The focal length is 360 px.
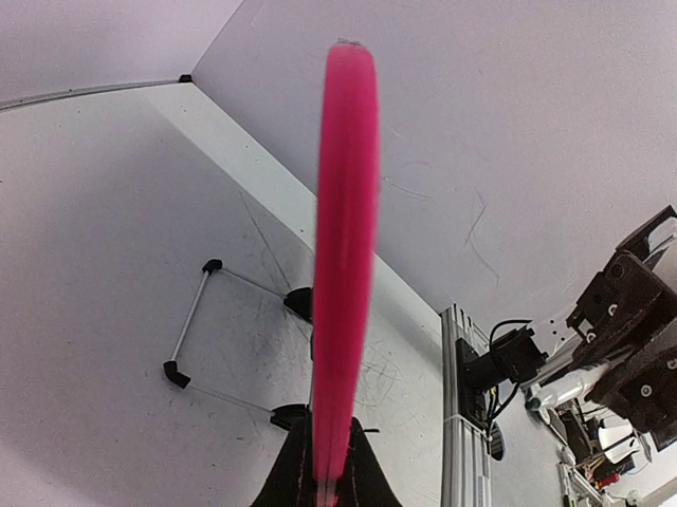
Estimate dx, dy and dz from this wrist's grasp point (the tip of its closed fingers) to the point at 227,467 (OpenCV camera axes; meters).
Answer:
(-0.081, 0.124, 0.149)

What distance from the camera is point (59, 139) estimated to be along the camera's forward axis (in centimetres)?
31.9

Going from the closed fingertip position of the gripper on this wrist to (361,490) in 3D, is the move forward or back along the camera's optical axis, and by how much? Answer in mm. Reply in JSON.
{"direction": "back", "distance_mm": 33}

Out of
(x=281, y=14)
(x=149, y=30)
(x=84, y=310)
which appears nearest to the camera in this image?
(x=84, y=310)

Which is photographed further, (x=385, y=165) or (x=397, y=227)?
(x=397, y=227)

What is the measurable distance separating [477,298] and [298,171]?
463 millimetres

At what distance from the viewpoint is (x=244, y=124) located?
690mm

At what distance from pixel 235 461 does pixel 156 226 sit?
248 millimetres

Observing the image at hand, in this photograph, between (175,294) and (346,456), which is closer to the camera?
(346,456)

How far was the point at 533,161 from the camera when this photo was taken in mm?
588

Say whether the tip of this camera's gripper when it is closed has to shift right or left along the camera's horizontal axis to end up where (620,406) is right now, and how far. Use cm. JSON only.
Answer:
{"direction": "right", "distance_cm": 14.0}

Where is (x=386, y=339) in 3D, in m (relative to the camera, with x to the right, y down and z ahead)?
(0.087, 0.140, 0.529)

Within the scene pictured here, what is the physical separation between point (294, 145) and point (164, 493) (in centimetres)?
61.9

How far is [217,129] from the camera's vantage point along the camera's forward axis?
23.03 inches

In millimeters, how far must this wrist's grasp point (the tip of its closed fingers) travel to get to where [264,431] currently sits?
235

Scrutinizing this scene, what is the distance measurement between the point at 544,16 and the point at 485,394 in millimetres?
696

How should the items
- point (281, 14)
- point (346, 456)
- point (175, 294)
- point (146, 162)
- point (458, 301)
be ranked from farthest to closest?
point (458, 301) > point (281, 14) > point (146, 162) > point (175, 294) > point (346, 456)

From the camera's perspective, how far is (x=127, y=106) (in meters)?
0.445

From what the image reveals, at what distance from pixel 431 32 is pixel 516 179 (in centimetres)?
31.3

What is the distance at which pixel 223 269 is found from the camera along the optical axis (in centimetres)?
38.9

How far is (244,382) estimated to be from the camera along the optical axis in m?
0.313

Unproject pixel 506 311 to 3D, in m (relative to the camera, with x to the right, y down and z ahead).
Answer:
(0.392, 0.142, 0.725)

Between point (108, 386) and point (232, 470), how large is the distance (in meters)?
0.117

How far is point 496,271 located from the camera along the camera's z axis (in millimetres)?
696

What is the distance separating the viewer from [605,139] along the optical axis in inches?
20.82

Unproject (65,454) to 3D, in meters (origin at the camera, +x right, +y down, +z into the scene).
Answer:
(-0.174, 0.137, 0.165)

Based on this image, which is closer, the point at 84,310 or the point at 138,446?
the point at 138,446
